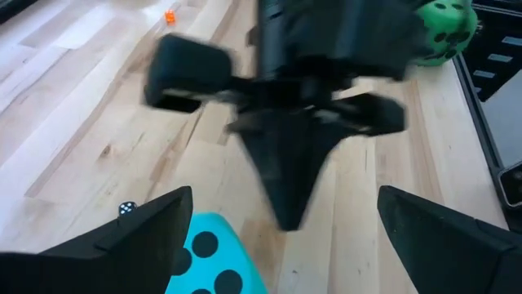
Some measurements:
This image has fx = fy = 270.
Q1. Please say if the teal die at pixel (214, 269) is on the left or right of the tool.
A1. Left.

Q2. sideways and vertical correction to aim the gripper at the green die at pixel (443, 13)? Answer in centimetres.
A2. Right: 25.2cm; up: 11.2cm.

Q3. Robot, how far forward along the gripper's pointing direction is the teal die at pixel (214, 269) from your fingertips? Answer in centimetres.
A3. 3.0cm.

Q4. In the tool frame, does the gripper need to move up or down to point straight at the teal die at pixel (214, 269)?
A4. Down.

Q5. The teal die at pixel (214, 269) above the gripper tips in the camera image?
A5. No.

